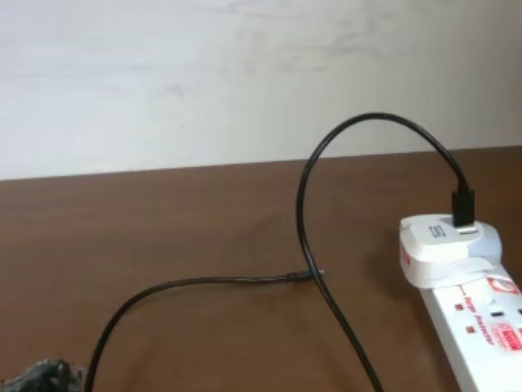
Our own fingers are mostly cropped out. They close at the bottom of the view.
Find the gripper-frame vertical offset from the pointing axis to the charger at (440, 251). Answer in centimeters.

down: 10.5

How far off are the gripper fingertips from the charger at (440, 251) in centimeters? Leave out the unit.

27.3

